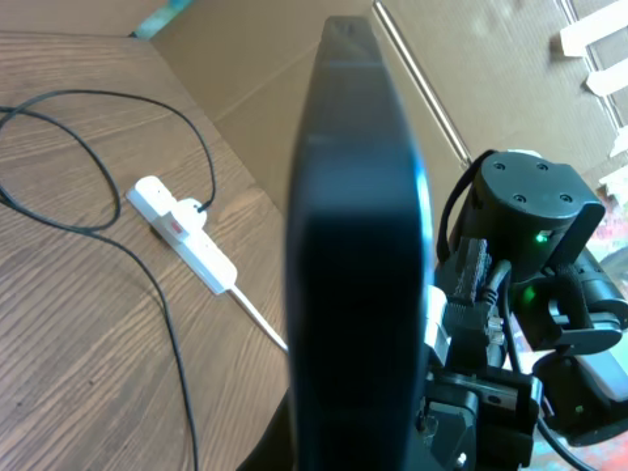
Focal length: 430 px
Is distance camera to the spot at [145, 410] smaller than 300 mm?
no
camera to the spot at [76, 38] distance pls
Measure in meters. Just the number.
0.731
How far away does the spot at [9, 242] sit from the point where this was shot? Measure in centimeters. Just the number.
45.8
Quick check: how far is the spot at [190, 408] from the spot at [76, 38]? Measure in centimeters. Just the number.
61.9
